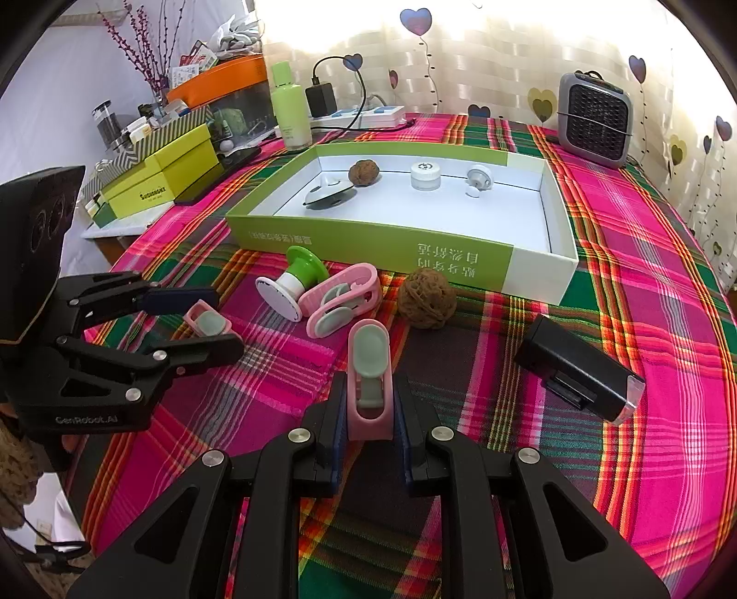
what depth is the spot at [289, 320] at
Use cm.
16.4 centimetres

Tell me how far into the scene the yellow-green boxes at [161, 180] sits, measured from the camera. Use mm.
353 millimetres

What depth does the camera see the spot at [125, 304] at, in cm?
13.4 centimetres

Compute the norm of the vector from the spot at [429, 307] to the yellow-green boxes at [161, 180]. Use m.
0.490 metres

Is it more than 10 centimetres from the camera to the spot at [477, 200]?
Yep

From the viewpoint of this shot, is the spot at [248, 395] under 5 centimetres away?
Nope

